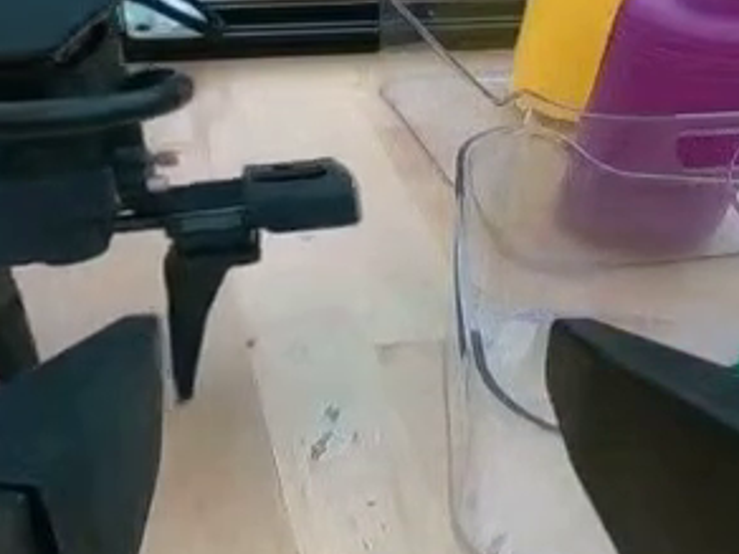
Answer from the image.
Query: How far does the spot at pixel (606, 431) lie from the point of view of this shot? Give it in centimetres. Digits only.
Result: 10.3
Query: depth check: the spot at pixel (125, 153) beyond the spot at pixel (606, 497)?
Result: Yes
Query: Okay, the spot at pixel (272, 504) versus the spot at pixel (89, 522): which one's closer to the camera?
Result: spot at pixel (89, 522)
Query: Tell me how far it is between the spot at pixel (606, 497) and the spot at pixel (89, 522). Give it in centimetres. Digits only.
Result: 6.0
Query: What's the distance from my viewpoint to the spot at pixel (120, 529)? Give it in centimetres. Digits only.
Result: 8.7
